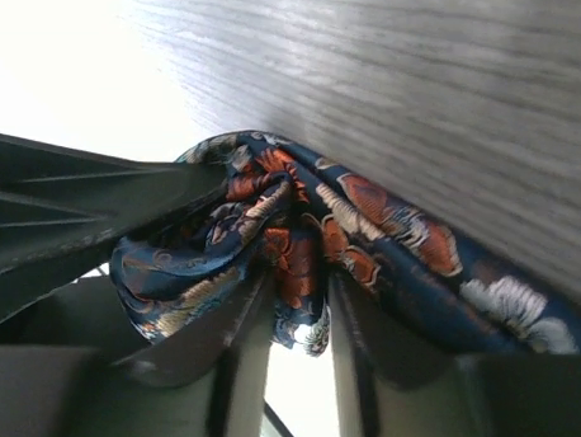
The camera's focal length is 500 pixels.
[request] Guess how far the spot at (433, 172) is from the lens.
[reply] approx. 3.9 in
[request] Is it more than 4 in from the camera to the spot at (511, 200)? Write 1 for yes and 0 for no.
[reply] 0
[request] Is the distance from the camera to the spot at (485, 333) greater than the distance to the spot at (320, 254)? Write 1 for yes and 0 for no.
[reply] 0
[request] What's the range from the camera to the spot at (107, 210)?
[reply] approx. 5.4 in
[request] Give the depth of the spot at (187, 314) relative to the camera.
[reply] approx. 5.0 in
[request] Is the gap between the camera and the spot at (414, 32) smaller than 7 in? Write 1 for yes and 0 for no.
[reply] 1
